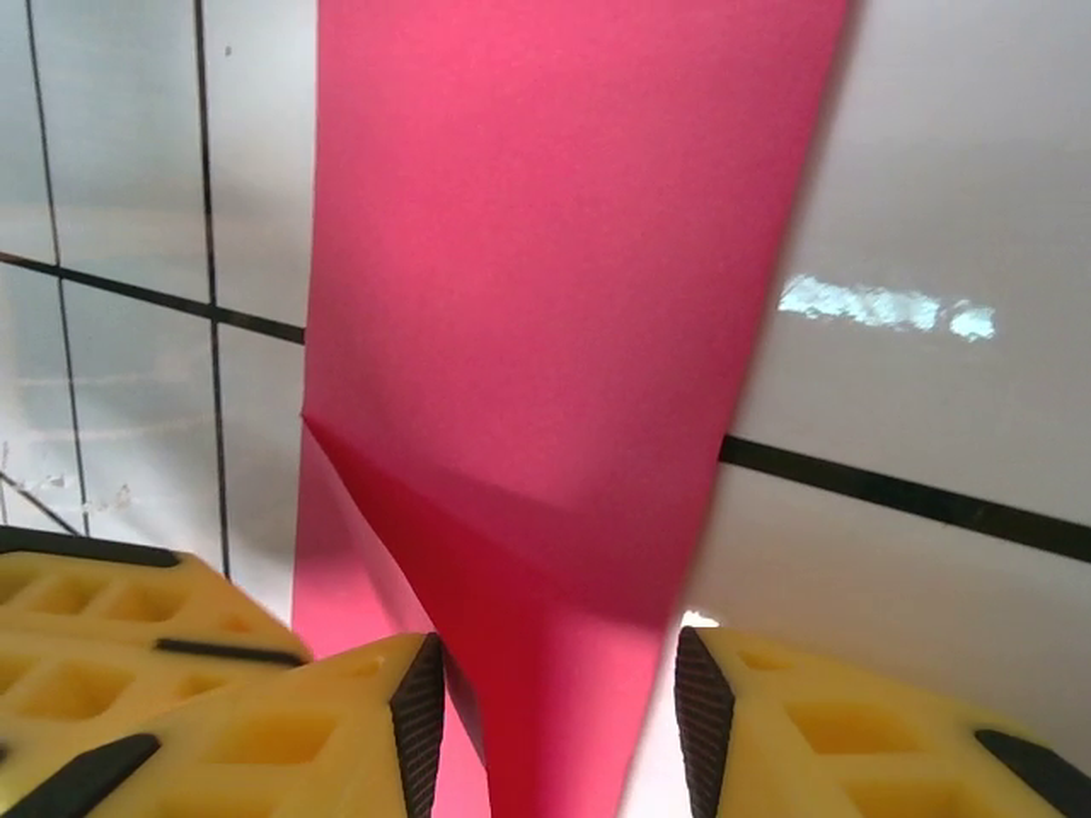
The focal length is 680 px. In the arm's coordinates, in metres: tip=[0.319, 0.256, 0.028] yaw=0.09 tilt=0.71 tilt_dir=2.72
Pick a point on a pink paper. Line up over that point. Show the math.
Pink paper: pixel (554, 183)
Where the gripper would land: (619, 623)
Offset right in the image ≈ -0.010 m
Offset up in the image ≈ 0.068 m
Image right, in the arm's axes = (cos(yaw), sin(yaw)) = (cos(0.09), sin(0.09)) = (0.996, 0.090)
Image up, in the arm's axes = (-sin(yaw), cos(yaw)) = (-0.090, 0.996)
Move = offset right · image right + offset up · image up = -0.010 · (0.996, 0.090) + 0.068 · (-0.090, 0.996) = (-0.016, 0.067) m
Goal = tip + move = (0.319, 0.256) + (-0.016, 0.067) = (0.303, 0.323) m
Length of the move = √((-0.016)² + 0.067²) = 0.069 m
Lined up to begin with (within 0.02 m)? 0.069 ≥ 0.02, so no
